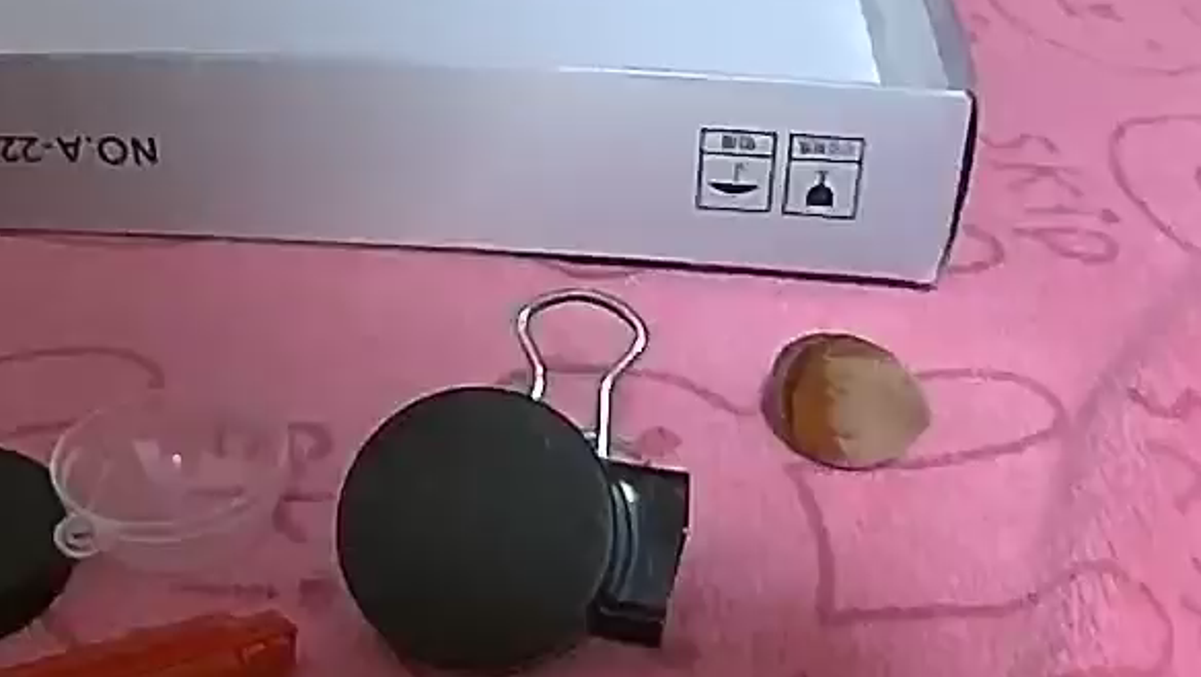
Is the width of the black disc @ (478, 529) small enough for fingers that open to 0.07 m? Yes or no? yes
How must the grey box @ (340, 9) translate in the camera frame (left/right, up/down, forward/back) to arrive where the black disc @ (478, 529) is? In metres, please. 0.045 m right / 0.113 m down / 0.166 m back
